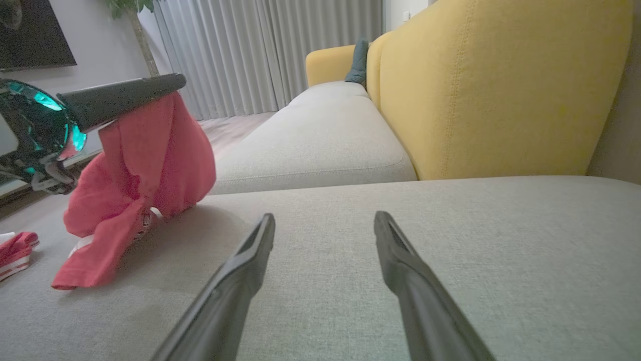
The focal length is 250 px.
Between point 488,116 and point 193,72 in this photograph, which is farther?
point 193,72

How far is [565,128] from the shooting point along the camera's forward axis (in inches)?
16.59

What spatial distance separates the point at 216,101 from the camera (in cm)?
370.5

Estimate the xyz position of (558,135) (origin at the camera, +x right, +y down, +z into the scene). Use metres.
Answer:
(0.429, -0.118, 0.428)

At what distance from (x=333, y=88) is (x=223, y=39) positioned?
239.3cm

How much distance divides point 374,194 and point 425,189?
2.92 inches

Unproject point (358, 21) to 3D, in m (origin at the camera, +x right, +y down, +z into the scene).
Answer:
(0.480, -2.262, 3.075)

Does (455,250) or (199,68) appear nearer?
(455,250)

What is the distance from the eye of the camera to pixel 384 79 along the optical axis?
48.42 inches

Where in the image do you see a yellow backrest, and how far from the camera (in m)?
(491, 90), 0.409 m

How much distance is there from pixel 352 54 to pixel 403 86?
194.9cm

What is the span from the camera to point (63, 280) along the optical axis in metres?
0.239

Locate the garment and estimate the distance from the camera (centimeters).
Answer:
(150,160), 26.9 centimeters

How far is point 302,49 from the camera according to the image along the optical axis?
3.284 meters

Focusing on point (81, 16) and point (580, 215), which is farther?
point (81, 16)

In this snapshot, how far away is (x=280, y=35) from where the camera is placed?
10.588ft

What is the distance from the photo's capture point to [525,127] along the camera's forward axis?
1.398 ft

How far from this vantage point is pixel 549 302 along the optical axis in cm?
17.7

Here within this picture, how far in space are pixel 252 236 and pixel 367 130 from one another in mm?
698
